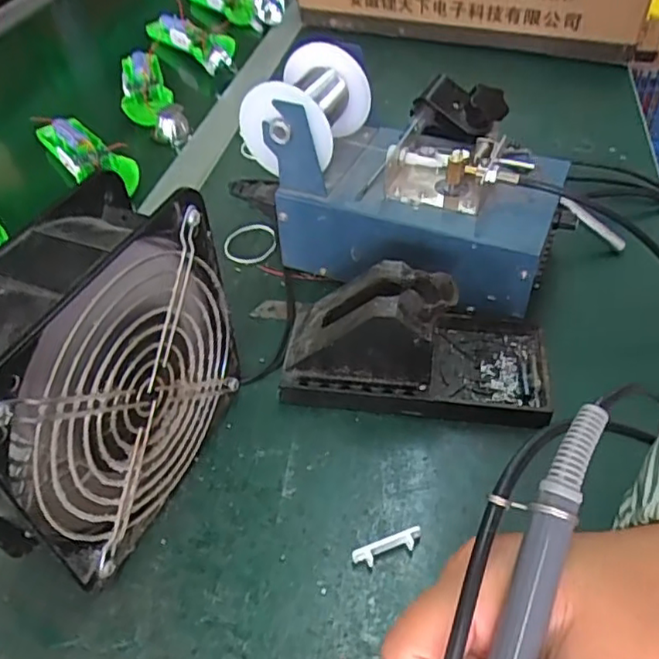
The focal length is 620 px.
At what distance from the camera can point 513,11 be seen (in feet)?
2.227

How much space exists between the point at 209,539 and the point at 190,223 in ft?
0.530

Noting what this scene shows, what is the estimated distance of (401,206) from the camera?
401 mm

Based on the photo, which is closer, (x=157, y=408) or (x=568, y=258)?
(x=157, y=408)

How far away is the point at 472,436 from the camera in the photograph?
0.363 meters

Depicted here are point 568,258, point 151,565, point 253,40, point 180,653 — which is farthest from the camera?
point 253,40

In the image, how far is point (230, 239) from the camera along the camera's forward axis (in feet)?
1.636

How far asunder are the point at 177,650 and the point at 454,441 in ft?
0.594

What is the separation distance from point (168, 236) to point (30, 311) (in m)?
0.072

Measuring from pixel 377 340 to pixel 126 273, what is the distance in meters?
0.147

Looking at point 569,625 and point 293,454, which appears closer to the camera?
point 569,625

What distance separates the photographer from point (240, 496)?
1.098 ft

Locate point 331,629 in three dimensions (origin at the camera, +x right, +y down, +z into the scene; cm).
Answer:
(0.1, 13.9, 28.6)

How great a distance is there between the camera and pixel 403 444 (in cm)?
35.7

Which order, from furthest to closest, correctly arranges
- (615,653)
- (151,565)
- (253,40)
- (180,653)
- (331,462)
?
(253,40)
(331,462)
(151,565)
(180,653)
(615,653)

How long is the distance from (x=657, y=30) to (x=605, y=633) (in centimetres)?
113.8

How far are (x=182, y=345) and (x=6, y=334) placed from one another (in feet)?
0.292

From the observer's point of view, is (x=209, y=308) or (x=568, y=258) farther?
(x=568, y=258)

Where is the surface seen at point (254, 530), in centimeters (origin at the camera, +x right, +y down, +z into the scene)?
(-3.9, 10.5, 32.1)

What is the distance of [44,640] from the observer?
0.287m

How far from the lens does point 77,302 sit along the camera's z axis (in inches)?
9.30

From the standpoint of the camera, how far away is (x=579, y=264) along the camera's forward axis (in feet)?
1.575

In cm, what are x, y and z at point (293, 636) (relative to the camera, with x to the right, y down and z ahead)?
(-1.7, 14.2, 28.5)
